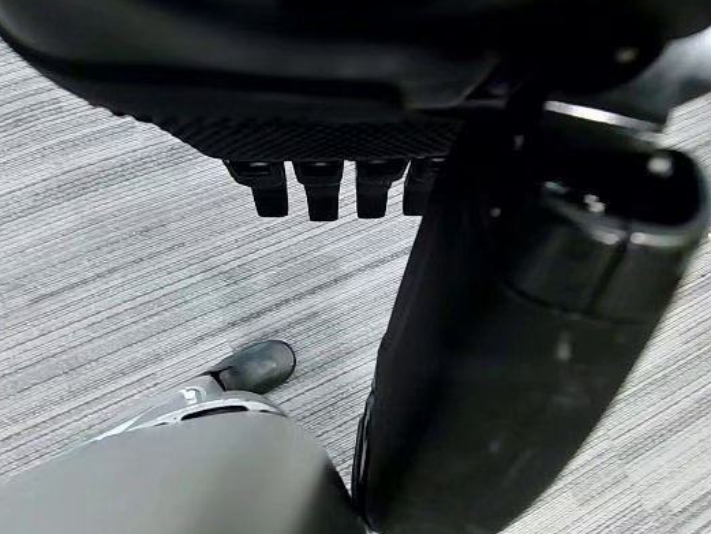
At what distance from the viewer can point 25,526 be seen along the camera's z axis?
0.282 ft

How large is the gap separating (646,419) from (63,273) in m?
0.917

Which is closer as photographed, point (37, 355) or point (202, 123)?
point (202, 123)

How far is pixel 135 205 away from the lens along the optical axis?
612 mm

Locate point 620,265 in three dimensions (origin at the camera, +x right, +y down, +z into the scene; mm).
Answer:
(31, 0, 49)

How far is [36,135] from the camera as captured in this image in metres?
0.610

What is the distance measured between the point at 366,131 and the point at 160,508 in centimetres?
9.1

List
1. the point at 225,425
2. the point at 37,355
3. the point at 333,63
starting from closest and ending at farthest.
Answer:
the point at 333,63 < the point at 225,425 < the point at 37,355

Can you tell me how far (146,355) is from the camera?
57.5 centimetres

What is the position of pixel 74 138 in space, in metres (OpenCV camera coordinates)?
(-0.419, -0.191, 0.617)

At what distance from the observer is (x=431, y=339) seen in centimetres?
6.4

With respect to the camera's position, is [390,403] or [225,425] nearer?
[390,403]

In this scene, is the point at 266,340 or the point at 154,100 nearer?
the point at 154,100

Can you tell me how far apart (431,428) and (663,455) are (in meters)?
0.820

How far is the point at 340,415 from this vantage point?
0.587m

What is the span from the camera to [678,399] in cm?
69.3

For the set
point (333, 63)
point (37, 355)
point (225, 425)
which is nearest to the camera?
point (333, 63)

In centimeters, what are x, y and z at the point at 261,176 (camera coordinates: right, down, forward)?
(-2.9, -2.8, 13.0)

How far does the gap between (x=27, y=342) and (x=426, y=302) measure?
68.1 centimetres

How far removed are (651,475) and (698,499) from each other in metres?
0.087

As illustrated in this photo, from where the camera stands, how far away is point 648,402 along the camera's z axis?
686 millimetres

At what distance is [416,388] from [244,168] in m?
0.081

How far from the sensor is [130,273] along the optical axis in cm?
59.3
